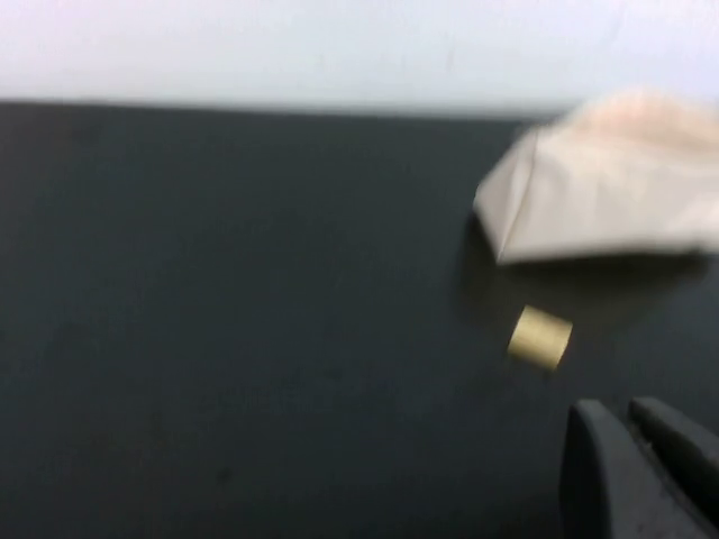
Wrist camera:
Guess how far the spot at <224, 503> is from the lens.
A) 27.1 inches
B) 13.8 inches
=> B
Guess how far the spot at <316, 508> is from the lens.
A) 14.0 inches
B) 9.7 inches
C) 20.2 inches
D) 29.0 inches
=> A
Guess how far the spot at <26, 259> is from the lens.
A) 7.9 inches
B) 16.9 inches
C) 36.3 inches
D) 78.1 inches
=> B
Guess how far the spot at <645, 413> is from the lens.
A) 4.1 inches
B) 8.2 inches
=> A
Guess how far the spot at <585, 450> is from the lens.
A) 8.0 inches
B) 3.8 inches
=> B
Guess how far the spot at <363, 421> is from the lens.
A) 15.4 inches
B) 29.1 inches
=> A
